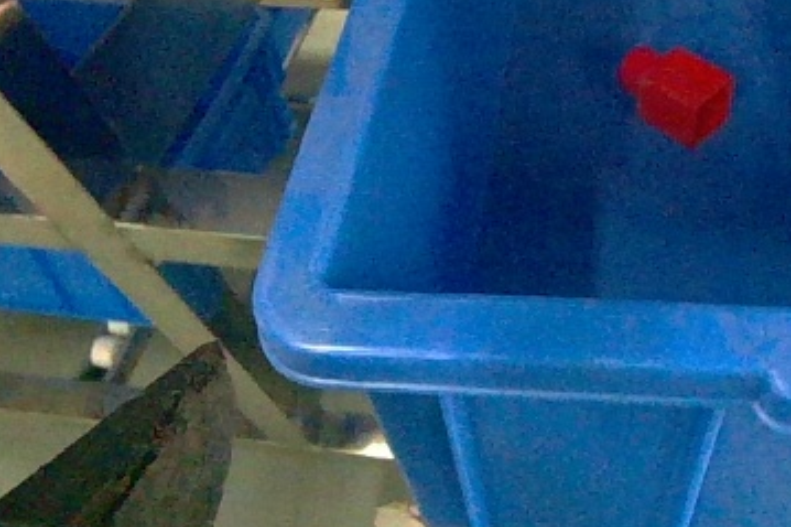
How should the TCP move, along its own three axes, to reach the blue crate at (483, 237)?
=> Left: 32 millimetres, down: 170 millimetres, forward: 283 millimetres
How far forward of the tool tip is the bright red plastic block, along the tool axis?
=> 336 millimetres
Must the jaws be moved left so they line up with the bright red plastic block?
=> No
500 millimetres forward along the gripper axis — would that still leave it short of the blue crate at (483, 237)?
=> No
